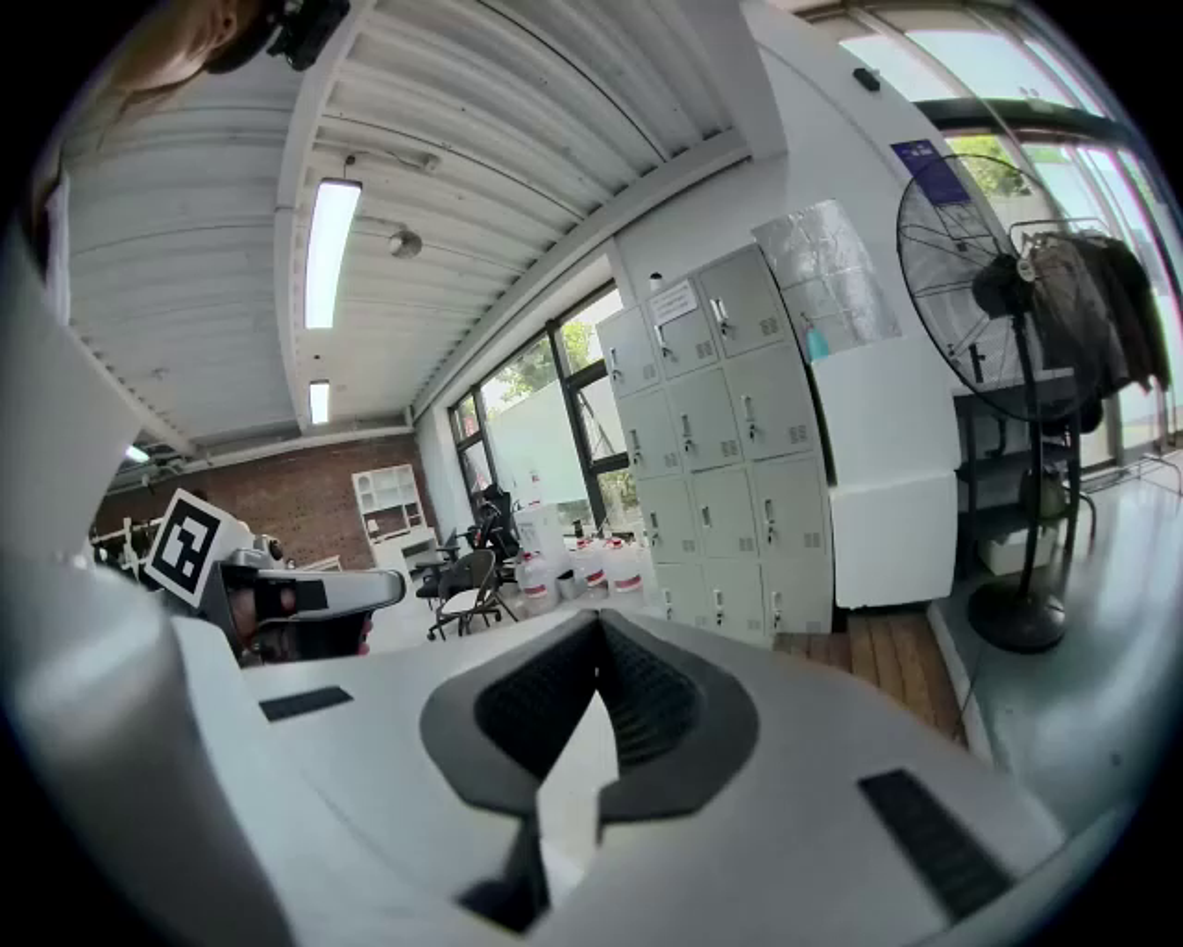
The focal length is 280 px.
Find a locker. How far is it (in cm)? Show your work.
Location: (705, 422)
Endpoints: (692, 376), (714, 464)
Apparent span = √((714 - 692)² + (464 - 376)²) = 91 px
True span ≈ 41.3 cm
Distance = focal length × true span / apparent span = 280 × 41.3 / 91 = 127.1 cm
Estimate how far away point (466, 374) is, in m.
3.23
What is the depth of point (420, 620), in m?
2.48
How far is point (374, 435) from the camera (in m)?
3.89
